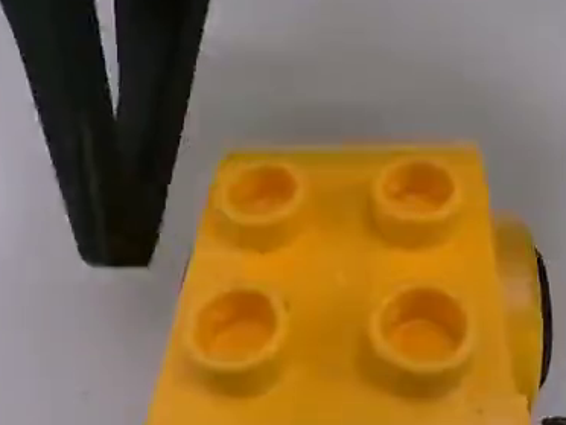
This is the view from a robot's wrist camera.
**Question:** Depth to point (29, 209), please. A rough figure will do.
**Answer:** ~15 cm

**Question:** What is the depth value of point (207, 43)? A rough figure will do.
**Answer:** ~20 cm

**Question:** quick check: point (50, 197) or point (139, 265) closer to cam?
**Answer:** point (139, 265)

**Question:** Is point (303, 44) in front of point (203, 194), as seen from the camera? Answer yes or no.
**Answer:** no

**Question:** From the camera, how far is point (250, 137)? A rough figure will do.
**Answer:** ~17 cm

